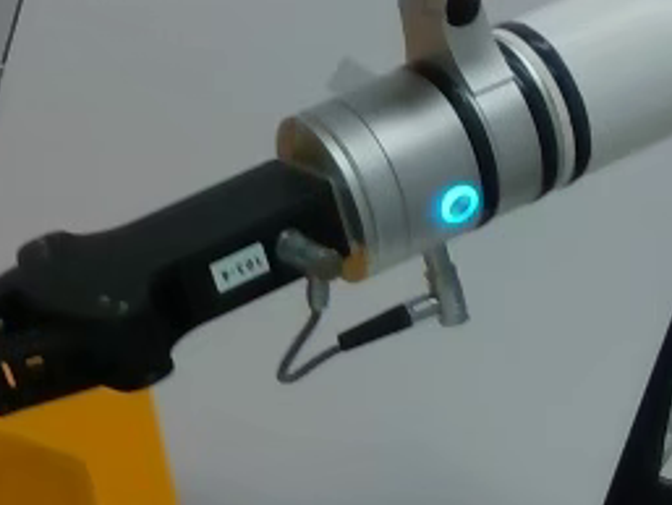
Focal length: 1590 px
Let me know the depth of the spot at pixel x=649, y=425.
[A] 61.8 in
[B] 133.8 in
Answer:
A
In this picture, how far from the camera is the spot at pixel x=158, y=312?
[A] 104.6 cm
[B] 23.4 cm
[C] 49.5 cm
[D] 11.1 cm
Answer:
C
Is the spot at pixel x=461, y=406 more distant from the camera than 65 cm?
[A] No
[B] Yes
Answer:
B
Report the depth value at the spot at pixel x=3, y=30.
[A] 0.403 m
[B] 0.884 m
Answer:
B
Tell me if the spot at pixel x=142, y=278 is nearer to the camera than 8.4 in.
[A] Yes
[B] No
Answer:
B
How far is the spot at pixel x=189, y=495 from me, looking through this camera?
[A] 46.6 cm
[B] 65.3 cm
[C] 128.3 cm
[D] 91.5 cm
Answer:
D
